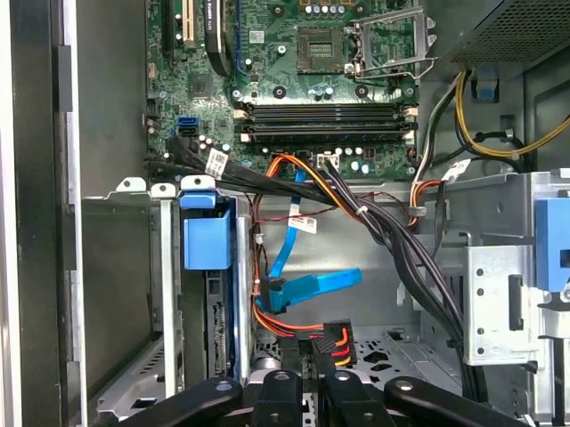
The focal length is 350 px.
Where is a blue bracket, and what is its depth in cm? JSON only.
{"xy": [550, 211], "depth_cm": 16.9}
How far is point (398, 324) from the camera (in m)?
0.340
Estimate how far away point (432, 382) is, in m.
0.237
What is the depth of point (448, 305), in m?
0.217
